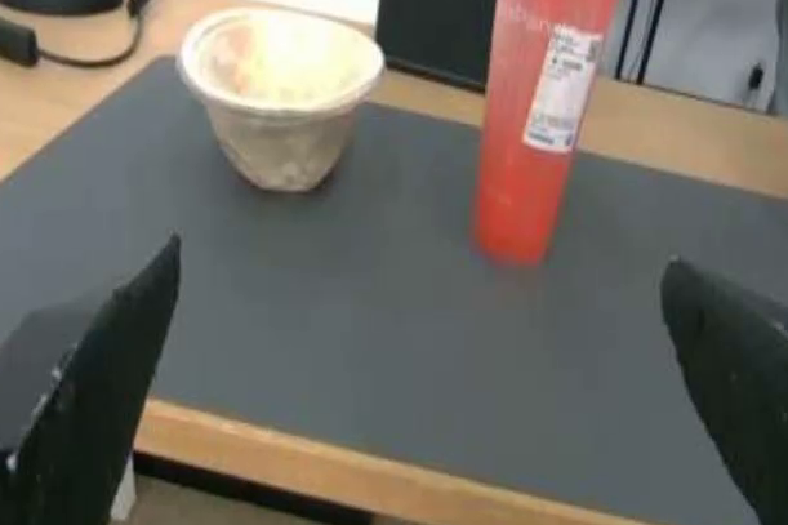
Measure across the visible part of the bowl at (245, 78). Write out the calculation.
Physical span ≈ 12.8 cm
Opposite edges: (181, 47), (351, 129)
Apparent span = sqrt((351 - 181)^2 + (129 - 47)^2) = 189 px
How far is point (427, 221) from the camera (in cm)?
46.9
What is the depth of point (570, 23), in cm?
37.0
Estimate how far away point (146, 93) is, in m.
0.57
